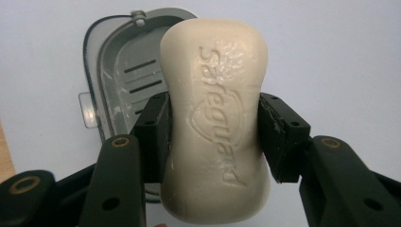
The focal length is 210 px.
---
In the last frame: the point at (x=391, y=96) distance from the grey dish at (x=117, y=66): 26 cm
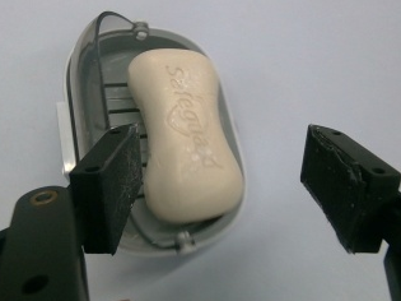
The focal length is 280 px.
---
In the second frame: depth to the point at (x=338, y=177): 9 cm
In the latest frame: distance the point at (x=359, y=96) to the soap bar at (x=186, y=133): 16 cm
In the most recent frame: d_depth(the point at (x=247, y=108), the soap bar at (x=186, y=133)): 6 cm
